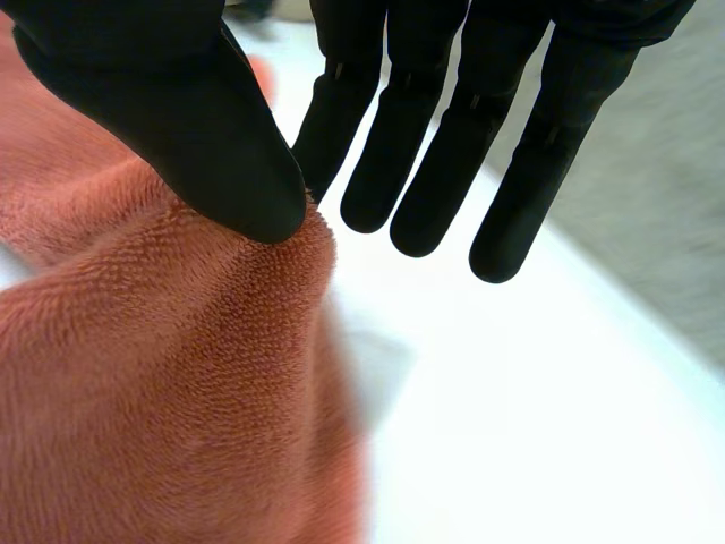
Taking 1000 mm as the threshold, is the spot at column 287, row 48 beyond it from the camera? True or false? False
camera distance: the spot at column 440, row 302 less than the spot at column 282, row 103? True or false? True
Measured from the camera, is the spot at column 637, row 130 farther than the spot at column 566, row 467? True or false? True
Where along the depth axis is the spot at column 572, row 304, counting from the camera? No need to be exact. 509 mm
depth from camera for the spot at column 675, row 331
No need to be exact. 624 mm
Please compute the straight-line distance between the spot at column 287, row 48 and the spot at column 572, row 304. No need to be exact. 491 mm
